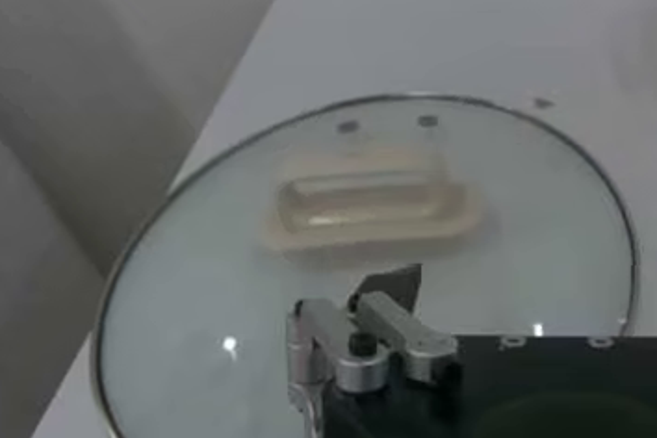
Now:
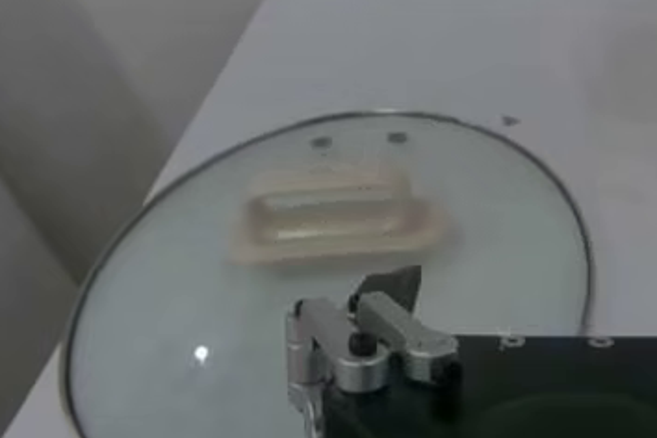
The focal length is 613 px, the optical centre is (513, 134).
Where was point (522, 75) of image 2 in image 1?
[552, 56]
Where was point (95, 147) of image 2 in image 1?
[117, 138]
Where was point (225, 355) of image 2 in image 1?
[253, 345]
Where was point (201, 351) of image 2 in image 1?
[229, 342]
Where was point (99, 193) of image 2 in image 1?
[122, 185]
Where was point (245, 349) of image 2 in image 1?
[279, 339]
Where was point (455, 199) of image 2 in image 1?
[489, 183]
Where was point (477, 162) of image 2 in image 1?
[510, 145]
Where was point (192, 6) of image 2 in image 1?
out of view
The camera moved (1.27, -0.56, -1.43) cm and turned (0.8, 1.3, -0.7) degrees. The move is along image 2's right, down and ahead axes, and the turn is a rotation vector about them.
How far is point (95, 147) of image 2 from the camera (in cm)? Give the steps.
Match in image 1: (117, 138)
Lens distortion: small
Corrected for the turn = (117, 138) rotated by (-0.8, -1.3, 0.7) degrees = (97, 142)
Parallax in y = 142 − 147 = -5 px, too small to triangulate
Depth ≈ 75.5 cm
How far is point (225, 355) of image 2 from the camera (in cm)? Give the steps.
Match in image 1: (253, 345)
Lens distortion: small
Corrected for the turn = (253, 345) rotated by (-0.8, -1.3, 0.7) degrees = (232, 353)
Parallax in x = 232 − 225 = 7 px, too small to triangulate
Depth ≈ 29.5 cm
